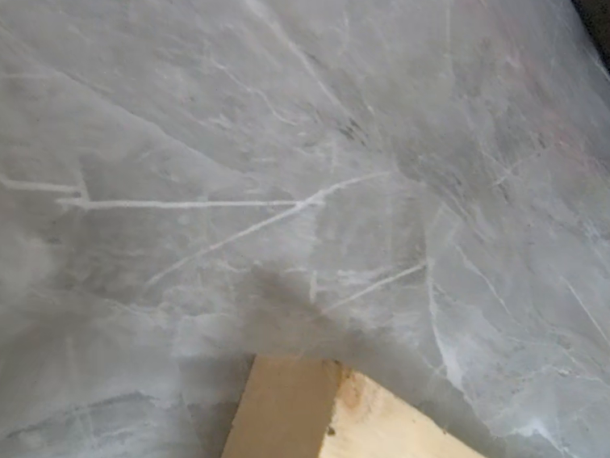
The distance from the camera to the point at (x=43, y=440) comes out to thirteen centimetres.
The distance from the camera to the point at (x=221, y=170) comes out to eighteen centimetres.
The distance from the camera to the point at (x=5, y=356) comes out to twelve centimetres.
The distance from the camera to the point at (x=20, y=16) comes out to fourteen centimetres.
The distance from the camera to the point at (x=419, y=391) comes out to twenty-three centimetres.
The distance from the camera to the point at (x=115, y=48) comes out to sixteen centimetres.
